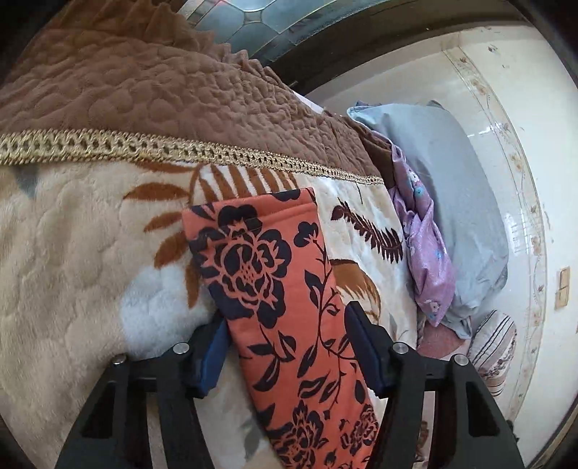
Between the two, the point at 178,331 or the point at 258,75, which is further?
the point at 258,75

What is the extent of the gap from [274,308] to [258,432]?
0.230 ft

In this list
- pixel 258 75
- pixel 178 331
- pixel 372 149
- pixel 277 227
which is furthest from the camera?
pixel 372 149

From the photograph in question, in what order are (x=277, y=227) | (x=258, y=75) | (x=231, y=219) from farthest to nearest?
(x=258, y=75) → (x=277, y=227) → (x=231, y=219)

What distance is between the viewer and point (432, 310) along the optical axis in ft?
1.228

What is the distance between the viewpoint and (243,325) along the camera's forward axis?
0.093 metres

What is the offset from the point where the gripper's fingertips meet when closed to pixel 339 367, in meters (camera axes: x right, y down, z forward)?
(0.038, 0.054, 0.013)

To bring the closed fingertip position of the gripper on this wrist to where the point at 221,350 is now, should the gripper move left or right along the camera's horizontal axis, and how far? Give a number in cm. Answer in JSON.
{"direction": "left", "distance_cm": 2.7}

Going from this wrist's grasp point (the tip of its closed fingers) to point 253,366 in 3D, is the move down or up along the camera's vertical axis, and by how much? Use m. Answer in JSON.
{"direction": "down", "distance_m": 0.021}

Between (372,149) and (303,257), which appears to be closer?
(303,257)

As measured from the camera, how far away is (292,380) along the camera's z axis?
0.355ft

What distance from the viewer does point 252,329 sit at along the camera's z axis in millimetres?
97

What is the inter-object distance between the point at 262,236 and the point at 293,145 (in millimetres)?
99

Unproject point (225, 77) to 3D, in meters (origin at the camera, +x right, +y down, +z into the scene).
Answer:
(-0.044, -0.122, 0.119)

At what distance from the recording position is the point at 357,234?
0.746 ft

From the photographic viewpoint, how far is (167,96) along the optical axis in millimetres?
80

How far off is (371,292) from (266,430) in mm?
182

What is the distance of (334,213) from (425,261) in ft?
0.803

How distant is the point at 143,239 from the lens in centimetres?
6.7

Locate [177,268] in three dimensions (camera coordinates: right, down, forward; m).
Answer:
(-0.043, 0.008, 0.077)

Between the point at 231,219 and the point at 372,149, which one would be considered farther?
the point at 372,149

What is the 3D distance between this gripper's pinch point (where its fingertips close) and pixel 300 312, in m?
0.011

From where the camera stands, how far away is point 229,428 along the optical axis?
73 mm

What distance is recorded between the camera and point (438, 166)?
39.1cm

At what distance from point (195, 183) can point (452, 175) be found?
0.547m

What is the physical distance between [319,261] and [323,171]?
0.101 meters

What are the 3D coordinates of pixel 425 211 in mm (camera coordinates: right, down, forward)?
(255, -68, 350)
